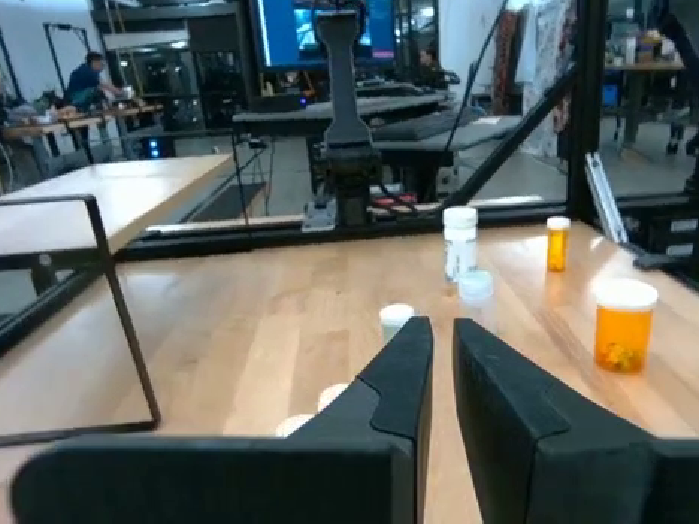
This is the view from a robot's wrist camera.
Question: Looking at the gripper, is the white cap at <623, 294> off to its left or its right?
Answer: right

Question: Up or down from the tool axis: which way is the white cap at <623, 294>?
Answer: down

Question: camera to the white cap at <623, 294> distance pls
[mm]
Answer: 380

